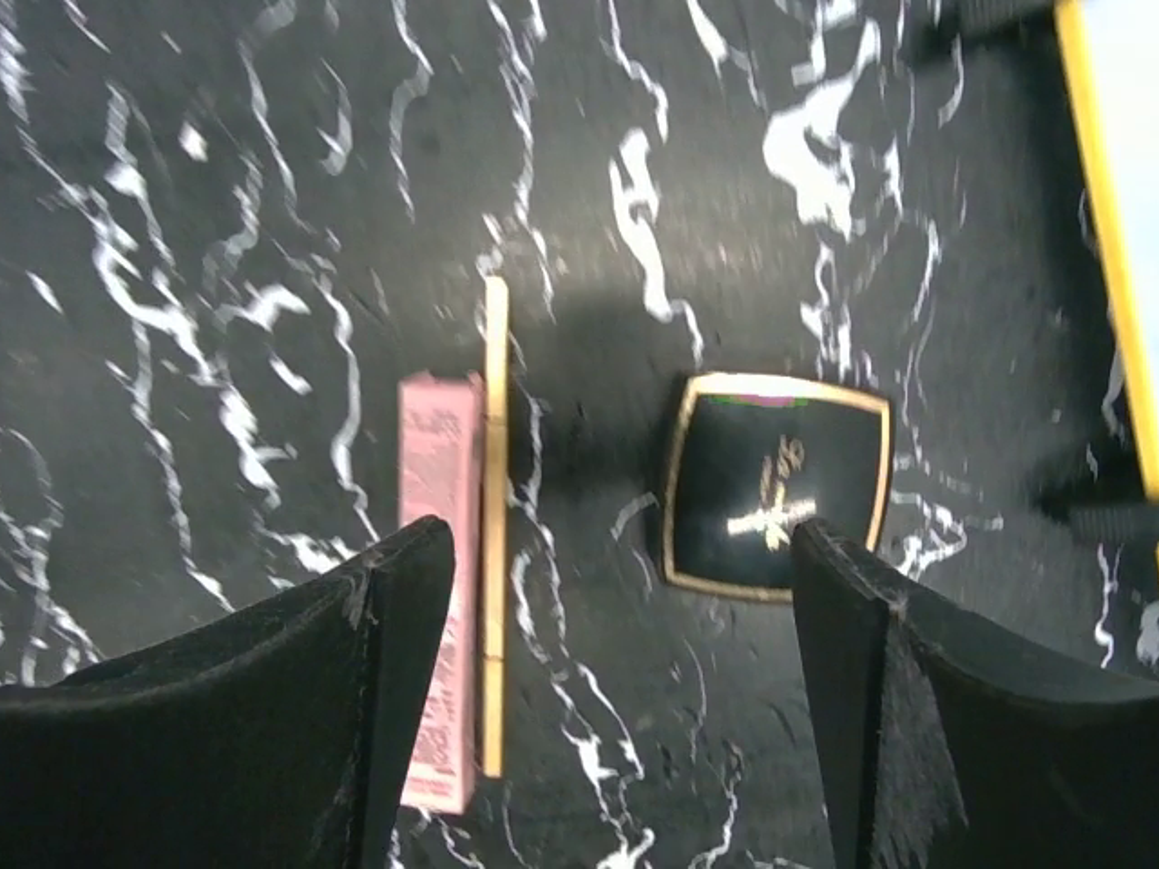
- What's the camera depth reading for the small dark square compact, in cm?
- I'd estimate 22.2 cm.
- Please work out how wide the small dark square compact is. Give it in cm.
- Probably around 6.5 cm.
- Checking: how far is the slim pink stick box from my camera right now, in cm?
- 21.7 cm or so.
